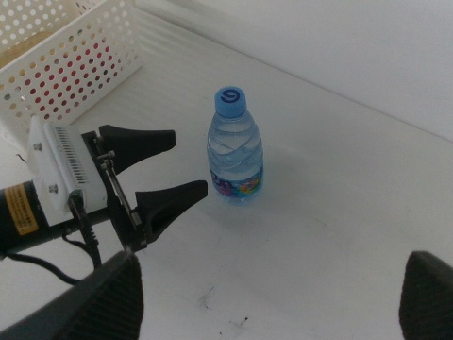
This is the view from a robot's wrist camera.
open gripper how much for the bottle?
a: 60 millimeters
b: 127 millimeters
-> a
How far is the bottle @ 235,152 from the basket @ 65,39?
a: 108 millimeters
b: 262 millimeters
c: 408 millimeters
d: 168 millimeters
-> b
